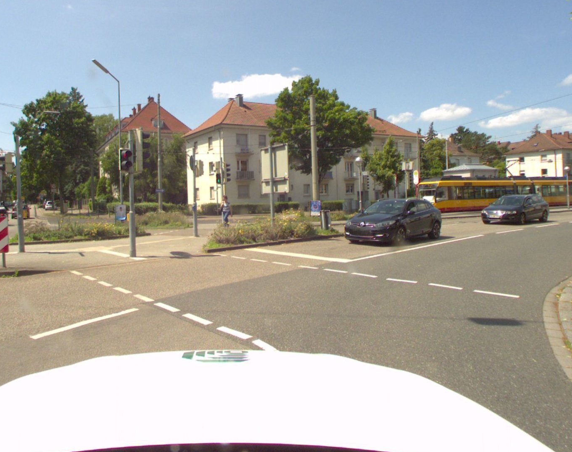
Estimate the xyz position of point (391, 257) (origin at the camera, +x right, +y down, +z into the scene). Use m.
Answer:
(2.45, 0.73, 10.77)

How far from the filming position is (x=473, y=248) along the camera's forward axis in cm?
1288

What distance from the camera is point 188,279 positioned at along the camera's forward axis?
7492 millimetres

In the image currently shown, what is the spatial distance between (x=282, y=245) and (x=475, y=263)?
17.1 ft

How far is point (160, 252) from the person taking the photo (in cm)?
1103

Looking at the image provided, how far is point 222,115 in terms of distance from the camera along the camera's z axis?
46902 millimetres

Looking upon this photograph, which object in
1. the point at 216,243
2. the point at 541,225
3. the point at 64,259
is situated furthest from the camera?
the point at 541,225

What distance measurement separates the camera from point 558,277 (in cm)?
846

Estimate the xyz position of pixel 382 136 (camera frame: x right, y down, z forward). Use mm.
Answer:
(12806, -12515, 59721)

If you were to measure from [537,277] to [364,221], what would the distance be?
5.84 metres

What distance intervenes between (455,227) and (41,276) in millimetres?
17904

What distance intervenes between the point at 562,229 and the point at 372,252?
11.8 metres

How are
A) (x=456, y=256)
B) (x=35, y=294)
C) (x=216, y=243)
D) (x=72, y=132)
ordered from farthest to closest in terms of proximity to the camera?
(x=72, y=132)
(x=216, y=243)
(x=456, y=256)
(x=35, y=294)

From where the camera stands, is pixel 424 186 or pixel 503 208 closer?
pixel 503 208

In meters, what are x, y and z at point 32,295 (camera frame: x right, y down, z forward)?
(-4.07, 1.11, 5.95)

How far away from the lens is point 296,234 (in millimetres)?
14759

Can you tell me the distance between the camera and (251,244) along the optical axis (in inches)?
502

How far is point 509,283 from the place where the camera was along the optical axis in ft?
25.6

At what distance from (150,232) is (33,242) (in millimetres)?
6331

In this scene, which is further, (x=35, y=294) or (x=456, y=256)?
(x=456, y=256)

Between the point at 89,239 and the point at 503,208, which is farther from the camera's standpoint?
the point at 503,208

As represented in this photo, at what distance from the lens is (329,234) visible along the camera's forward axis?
1599cm

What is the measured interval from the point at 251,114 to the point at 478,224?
32.0m
